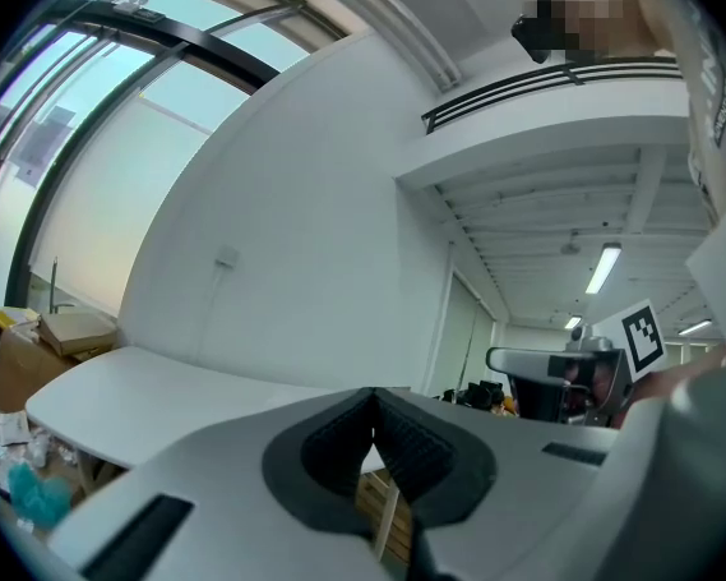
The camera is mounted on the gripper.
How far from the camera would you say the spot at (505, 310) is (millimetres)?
I'd estimate 3722 millimetres.

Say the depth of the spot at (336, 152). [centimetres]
108 centimetres or so.

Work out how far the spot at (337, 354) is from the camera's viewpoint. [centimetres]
Roughly 110 centimetres.

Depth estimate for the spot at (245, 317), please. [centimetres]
I'd say 80 centimetres.

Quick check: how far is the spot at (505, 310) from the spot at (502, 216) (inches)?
Straight line: 121 inches.

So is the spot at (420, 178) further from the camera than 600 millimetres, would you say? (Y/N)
Y.

